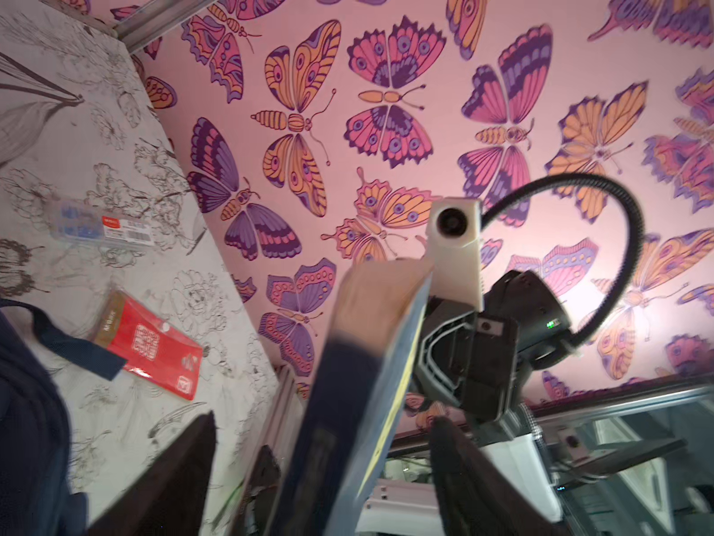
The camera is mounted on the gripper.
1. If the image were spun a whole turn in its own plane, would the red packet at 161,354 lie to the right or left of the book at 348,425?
left
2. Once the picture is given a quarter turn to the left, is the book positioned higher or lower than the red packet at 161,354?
higher
